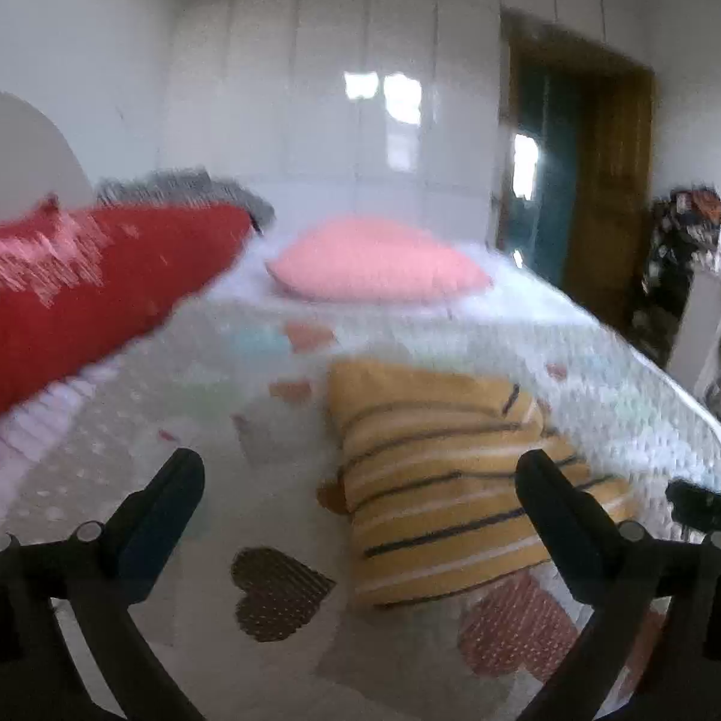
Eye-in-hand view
Would turning the camera to the left make the long red pillow at pixel (x=116, y=267) drift toward the edge of the frame?
no
Dragging the long red pillow at pixel (x=116, y=267) to the left in the image: away from the centre or toward the centre?
away from the centre
